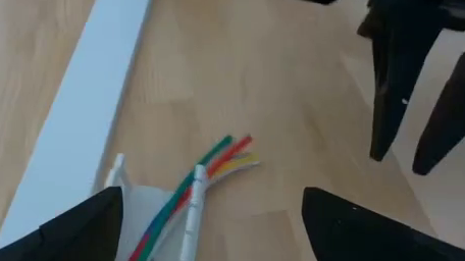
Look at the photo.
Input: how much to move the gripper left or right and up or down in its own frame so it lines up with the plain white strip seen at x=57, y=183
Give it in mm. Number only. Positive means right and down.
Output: [-98, 46]
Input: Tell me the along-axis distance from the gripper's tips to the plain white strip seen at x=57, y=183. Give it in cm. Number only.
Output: 10.3
